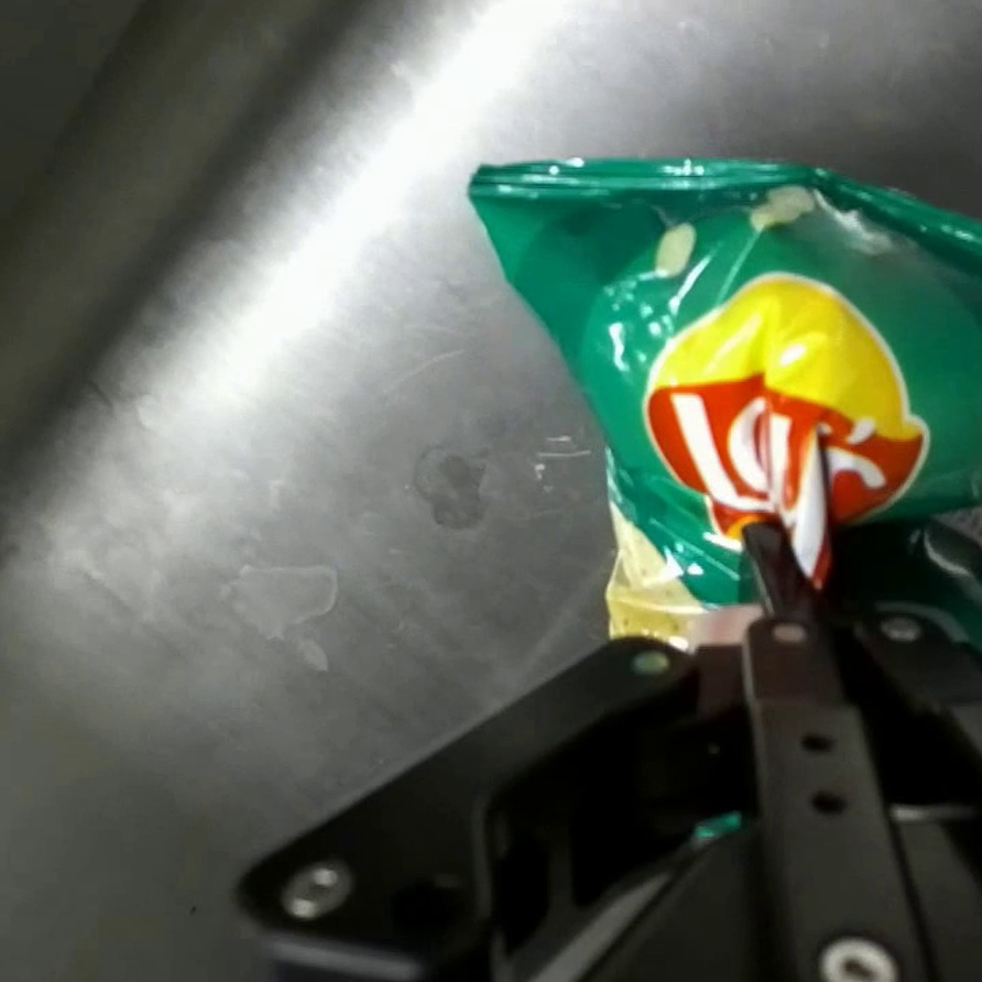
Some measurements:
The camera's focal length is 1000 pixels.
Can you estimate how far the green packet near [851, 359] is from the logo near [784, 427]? 1.3 cm.
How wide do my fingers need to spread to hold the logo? 3.5 cm.
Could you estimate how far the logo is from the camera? 14.2 cm.
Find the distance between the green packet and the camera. 13.9 cm.
